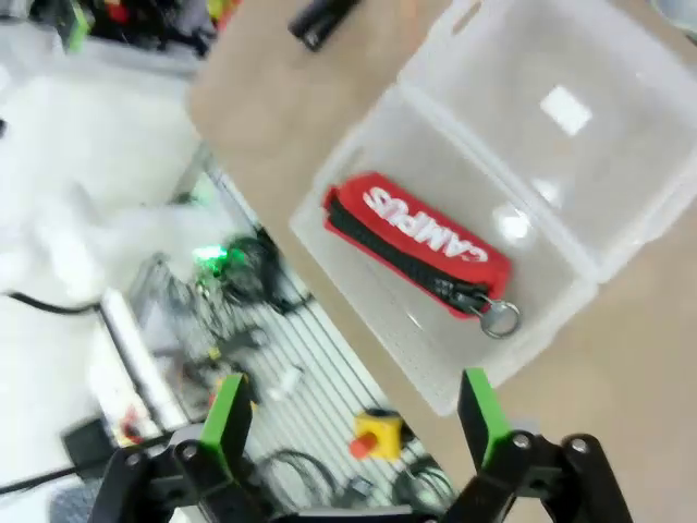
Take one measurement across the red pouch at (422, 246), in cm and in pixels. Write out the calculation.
Actual span ≈ 21.2 cm
Endpoints: (333, 186), (499, 298)
Apparent span = √((499 - 333)² + (298 - 186)²) = 200 px
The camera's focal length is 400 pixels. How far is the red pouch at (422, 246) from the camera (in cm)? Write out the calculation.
Distance from the camera = focal length · actual span / apparent span = 400 · 21.2 / 200 = 42.4 cm
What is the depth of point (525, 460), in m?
0.084
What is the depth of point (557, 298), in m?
0.384
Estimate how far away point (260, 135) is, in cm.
59.9
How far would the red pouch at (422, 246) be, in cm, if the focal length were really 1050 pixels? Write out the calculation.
Distance from the camera = focal length · actual span / apparent span = 1050 · 21.2 / 200 = 111.3 cm
